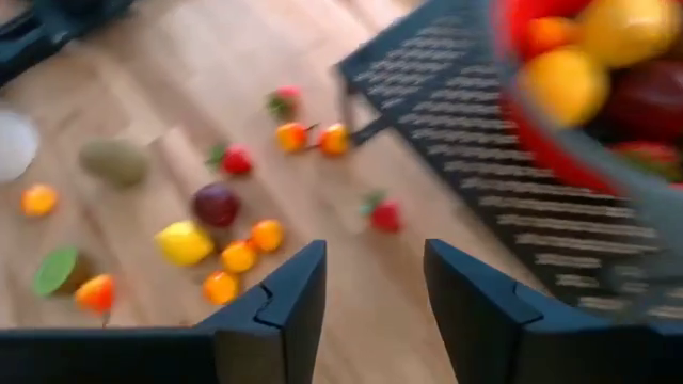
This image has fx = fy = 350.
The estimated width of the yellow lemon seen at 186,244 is 1.7 inches.
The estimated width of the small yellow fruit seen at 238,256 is 1.2 inches.
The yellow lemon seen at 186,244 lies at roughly 13.3 inches from the camera.
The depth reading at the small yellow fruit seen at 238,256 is 13.4 inches.
